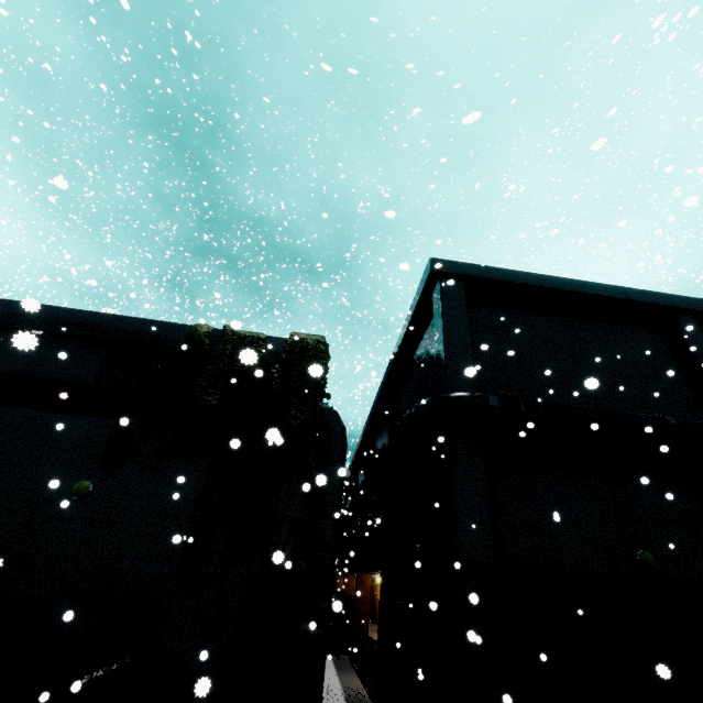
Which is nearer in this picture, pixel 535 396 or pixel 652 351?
pixel 535 396

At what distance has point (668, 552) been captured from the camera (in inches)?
396

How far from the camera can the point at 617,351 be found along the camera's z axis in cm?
1401

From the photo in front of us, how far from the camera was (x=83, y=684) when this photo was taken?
7.19 meters

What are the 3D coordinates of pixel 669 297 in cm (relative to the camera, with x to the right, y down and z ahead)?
(1340, -227, 1482)

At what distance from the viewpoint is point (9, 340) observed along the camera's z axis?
1098cm

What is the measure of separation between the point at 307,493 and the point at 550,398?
9.04m

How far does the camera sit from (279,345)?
462 inches

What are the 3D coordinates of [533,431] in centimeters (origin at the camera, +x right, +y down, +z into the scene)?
(545, 241, 1056)

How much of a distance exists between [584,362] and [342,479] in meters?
10.2

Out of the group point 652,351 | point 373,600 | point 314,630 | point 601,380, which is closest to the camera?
point 314,630

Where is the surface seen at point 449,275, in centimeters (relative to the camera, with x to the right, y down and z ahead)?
(398, -308, 1430)

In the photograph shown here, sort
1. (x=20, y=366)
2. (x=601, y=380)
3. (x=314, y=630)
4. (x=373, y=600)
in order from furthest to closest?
(x=373, y=600) > (x=601, y=380) > (x=20, y=366) > (x=314, y=630)

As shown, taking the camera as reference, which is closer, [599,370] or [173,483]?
[173,483]

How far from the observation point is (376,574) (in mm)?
25613

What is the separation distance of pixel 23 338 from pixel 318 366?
1969mm

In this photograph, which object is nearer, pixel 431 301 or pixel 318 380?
pixel 318 380

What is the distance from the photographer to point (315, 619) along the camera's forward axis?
29.3 ft

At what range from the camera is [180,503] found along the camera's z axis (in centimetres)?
906

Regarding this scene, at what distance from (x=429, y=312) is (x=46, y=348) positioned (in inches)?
561

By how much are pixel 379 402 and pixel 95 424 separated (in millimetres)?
17368

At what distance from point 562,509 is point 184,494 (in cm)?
1072

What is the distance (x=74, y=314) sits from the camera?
11.5 metres
